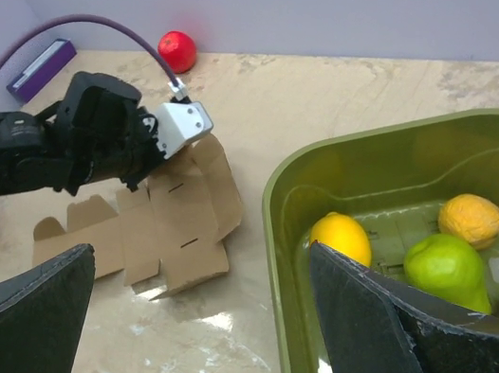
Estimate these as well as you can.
Camera's view: is leftward or rightward the way to push the lemon so it ends up touching the green fruit seen at (x=447, y=269)?
=> rightward
Along the camera's left-right direction, which way would the lemon have to move to get closer to the green fruit seen at (x=447, y=269): left or right?
=> right
